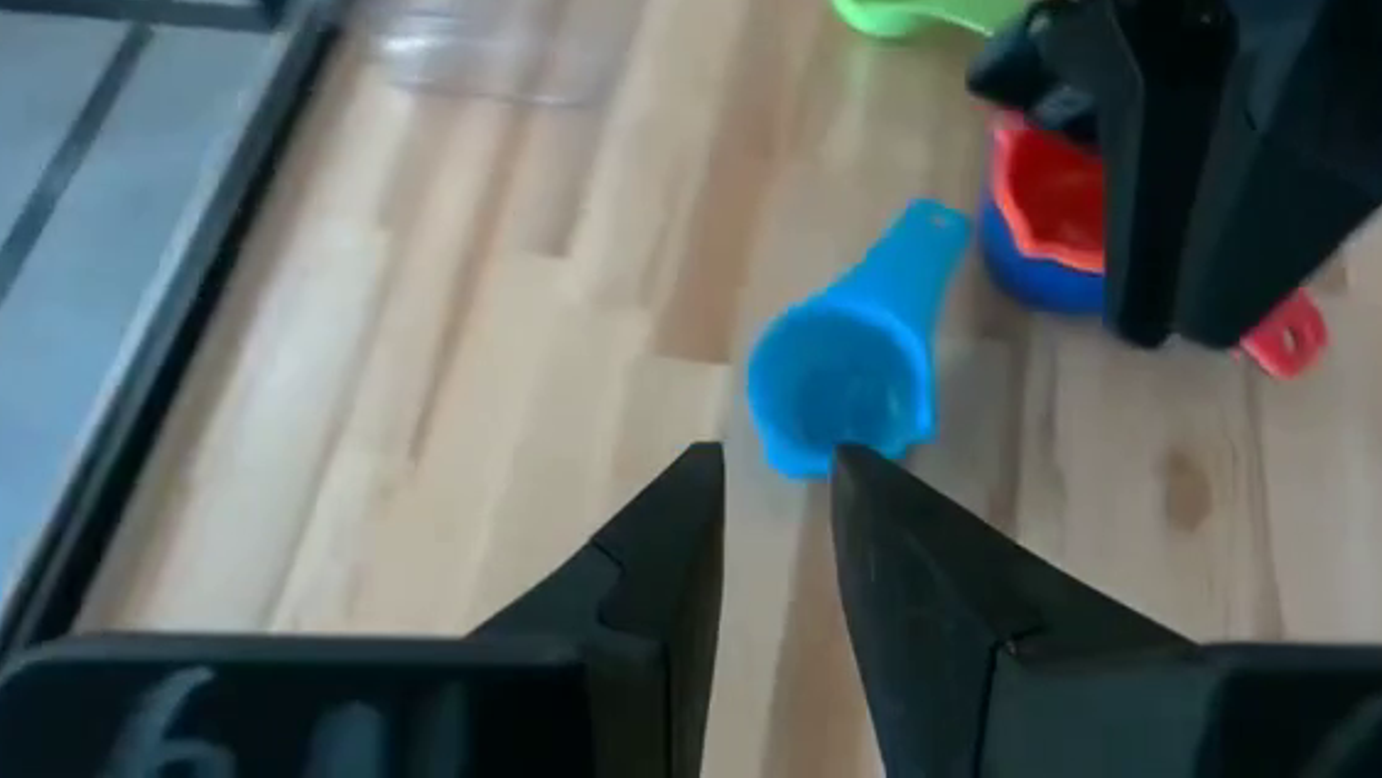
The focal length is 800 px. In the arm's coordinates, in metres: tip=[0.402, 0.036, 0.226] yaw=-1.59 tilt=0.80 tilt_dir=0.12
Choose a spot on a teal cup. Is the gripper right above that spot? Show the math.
Teal cup: at (845, 362)
Going straight down, the gripper lands at: (830, 637)
Error right in the image: about 0.015 m
Error up in the image: about 0.115 m
Image right, in the arm's axes = (cos(yaw), sin(yaw)) = (cos(-1.59), sin(-1.59)) = (-0.019, -1.000)
Image up, in the arm's axes = (-sin(yaw), cos(yaw)) = (1.000, -0.019)
Move = error right * image right + error up * image up = 0.015 * (-0.019, -1.000) + 0.115 * (1.000, -0.019) = (0.115, -0.017) m
New position = tip + move = (0.402, 0.036) + (0.115, -0.017) = (0.517, 0.019) m
Distance to move = sqrt(0.115^2 + (-0.017)^2) = 0.116 m
Lined up (within 0.02 m)? 0.116 >= 0.02, so no
